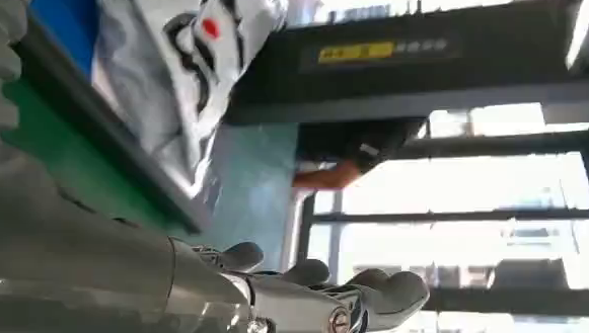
Q1. What depth does the camera see pixel (163, 70) at in cm?
A1. Approximately 35.0 cm.

Q2. When you look at this picture and think about how far things are from the camera, which would you say is nearer, pixel (561, 76) or pixel (88, 96)?
A2. Pixel (88, 96).

Q3. Depth ordering question: pixel (563, 35) in front of pixel (40, 93) relative to the camera?
A3. No.

Q4. Of pixel (314, 69) and pixel (108, 79), which lies nearer to the camera?
A4. Pixel (108, 79).

